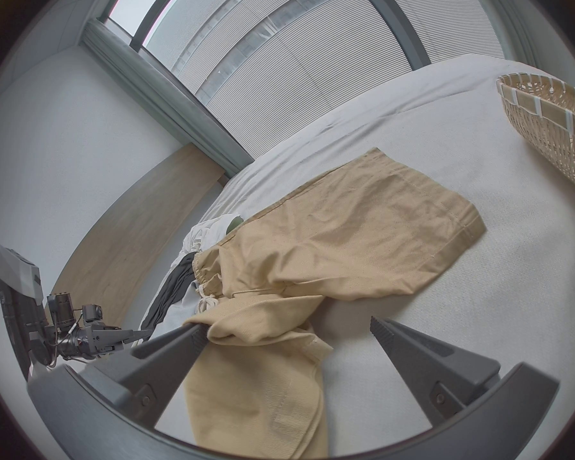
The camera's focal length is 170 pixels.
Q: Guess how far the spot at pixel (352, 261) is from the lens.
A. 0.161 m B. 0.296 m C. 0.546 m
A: A
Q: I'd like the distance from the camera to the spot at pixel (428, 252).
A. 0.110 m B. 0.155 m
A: A
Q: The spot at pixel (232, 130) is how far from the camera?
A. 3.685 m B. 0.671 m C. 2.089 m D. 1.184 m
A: D
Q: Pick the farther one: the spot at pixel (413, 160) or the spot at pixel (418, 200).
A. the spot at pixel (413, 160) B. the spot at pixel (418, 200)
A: A
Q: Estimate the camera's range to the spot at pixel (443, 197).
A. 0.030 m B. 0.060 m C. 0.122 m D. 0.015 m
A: C
